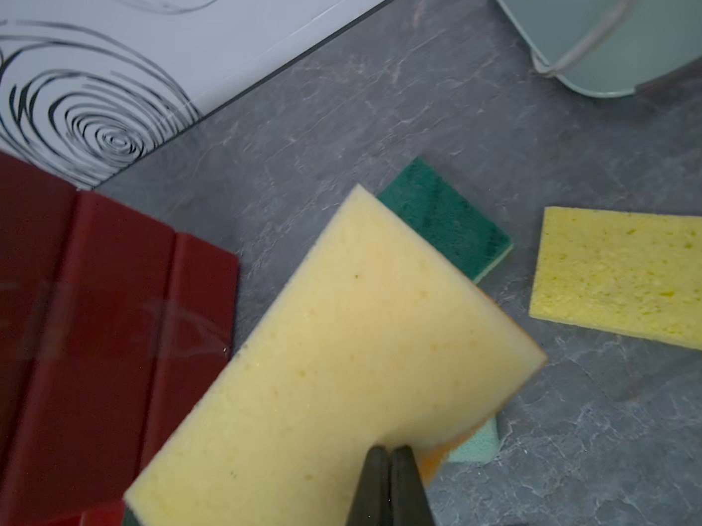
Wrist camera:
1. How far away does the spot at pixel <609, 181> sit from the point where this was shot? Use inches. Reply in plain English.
The camera is 9.0 in from the spot at pixel <609, 181>.
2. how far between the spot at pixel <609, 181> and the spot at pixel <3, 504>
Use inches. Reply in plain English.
That's roughly 16.5 in.
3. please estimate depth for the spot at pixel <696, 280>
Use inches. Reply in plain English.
About 6.9 in from the camera.
